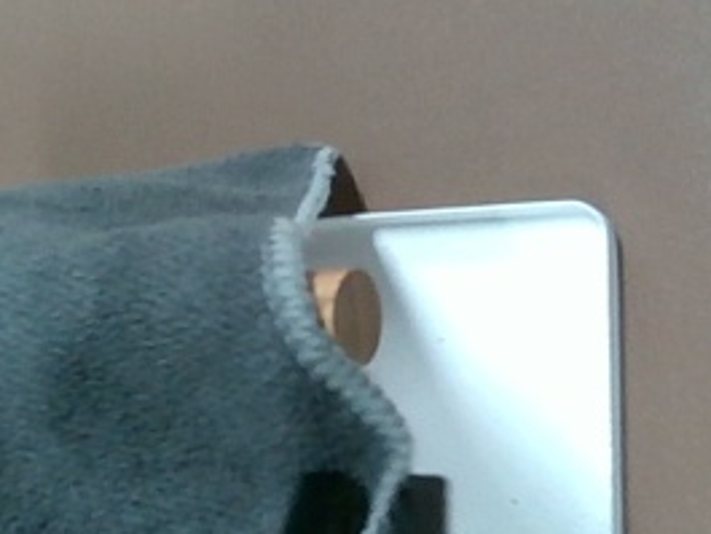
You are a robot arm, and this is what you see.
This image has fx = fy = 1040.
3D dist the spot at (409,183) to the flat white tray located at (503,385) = 6.4 cm
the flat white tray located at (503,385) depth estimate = 26.7 cm
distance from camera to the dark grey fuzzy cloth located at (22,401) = 16.1 cm
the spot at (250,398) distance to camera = 15.3 cm
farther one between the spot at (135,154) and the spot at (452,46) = the spot at (135,154)
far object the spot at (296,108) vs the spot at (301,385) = the spot at (296,108)
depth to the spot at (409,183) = 29.3 cm
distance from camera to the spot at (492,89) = 28.2 cm
